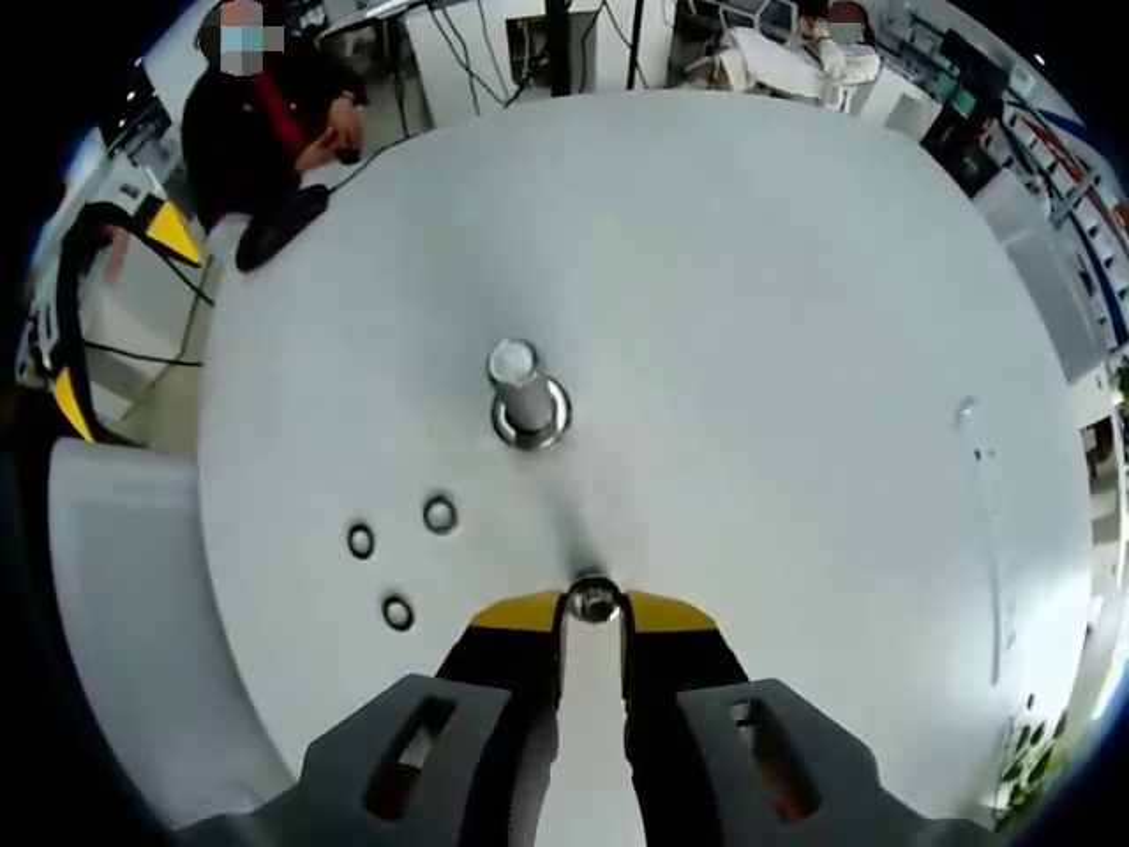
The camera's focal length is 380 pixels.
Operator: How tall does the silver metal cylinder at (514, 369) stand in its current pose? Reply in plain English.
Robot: It's 6.7 cm tall.
